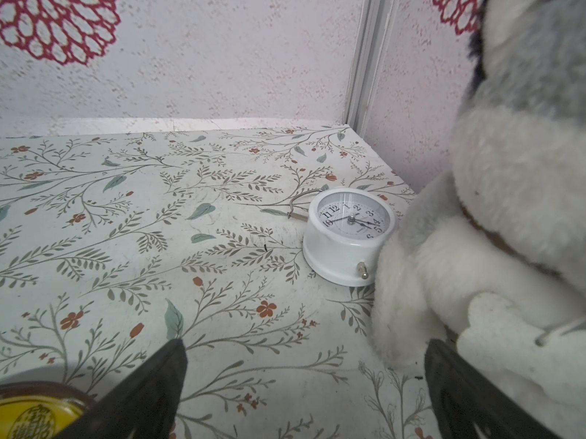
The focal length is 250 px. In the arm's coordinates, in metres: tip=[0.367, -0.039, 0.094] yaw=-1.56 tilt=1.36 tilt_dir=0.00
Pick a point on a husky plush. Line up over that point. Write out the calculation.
Husky plush: at (505, 271)
Spot straight below the gripper: (297, 424)
Error right in the image ≈ 0.084 m
Error up in the image ≈ 0.028 m
Image right, in the arm's axes = (cos(yaw), sin(yaw)) = (cos(-1.56), sin(-1.56)) = (0.011, -1.000)
Image up, in the arm's axes = (-sin(yaw), cos(yaw)) = (1.000, 0.011)
Move = error right × image right + error up × image up = 0.084 × (0.011, -1.000) + 0.028 × (1.000, 0.011) = (0.029, -0.084) m
Target = tip + move = (0.367, -0.039) + (0.029, -0.084) = (0.396, -0.123) m
Length of the move = √(0.029² + (-0.084)²) = 0.089 m
Already lined up (within 0.02 m)? 0.089 ≥ 0.02, so no
